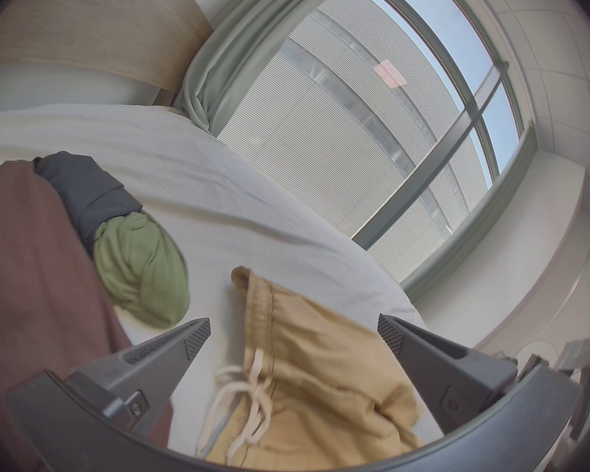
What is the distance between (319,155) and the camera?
1.10 m

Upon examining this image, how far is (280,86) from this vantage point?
33.22 inches

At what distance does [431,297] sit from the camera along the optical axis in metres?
1.61

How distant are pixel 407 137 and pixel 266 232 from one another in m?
1.33

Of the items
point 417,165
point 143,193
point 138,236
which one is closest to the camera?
point 138,236

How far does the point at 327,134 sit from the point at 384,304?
3.294ft

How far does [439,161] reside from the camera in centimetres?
108.3

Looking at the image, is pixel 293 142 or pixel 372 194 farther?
pixel 372 194

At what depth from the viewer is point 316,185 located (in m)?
1.20

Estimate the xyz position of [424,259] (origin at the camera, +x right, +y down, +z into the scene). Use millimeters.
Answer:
(1311, 245, 1584)

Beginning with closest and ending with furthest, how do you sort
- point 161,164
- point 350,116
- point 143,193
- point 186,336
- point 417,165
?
point 186,336 < point 143,193 < point 161,164 < point 350,116 < point 417,165

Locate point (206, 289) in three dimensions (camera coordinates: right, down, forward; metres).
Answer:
(-0.115, 0.071, 0.215)

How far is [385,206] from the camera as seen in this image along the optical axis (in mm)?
1347

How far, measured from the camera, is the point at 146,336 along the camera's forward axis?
128 millimetres

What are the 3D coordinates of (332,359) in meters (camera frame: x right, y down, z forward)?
(0.038, 0.124, 0.158)

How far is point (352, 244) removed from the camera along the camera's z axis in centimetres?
119.0

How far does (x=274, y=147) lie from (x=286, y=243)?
0.80 metres

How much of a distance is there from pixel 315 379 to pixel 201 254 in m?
0.22

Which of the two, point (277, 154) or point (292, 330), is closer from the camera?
point (292, 330)

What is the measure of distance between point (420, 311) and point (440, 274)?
0.46m

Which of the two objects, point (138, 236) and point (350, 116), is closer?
point (138, 236)

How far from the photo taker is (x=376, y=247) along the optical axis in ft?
4.65

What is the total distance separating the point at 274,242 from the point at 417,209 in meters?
1.38
